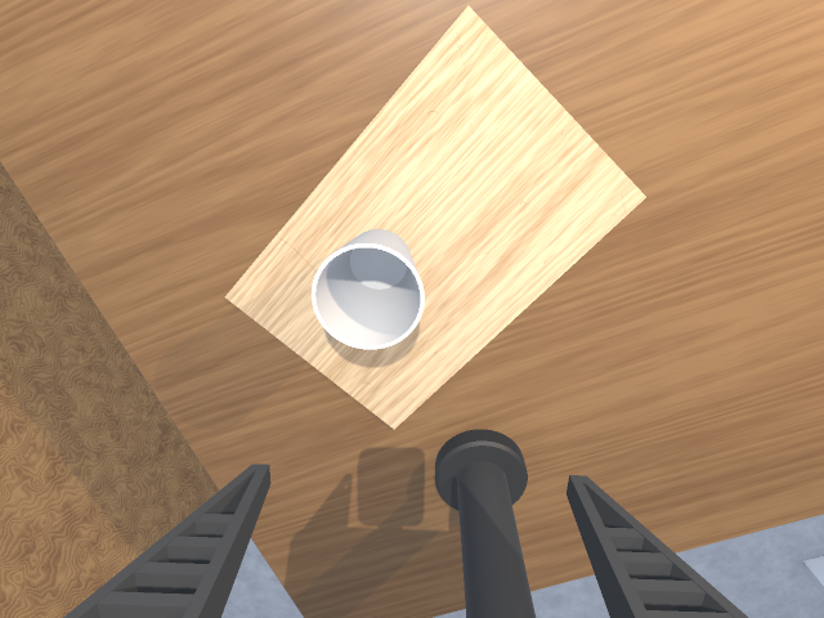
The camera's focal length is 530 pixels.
Operator: Check: the cup lies to the left of the end effector?
Robot: yes
Operator: does the tool need to go right to center on point [169, 285]
Robot: no
Operator: How far are the fingers' ends from point [264, 76]? Give it in meters. Digits only.
Robot: 0.379
